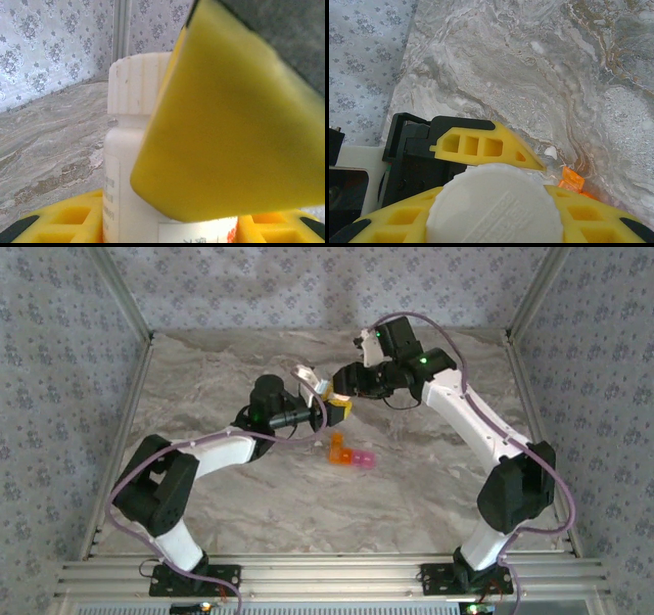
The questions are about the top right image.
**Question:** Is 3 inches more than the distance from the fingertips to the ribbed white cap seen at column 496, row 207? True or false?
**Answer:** true

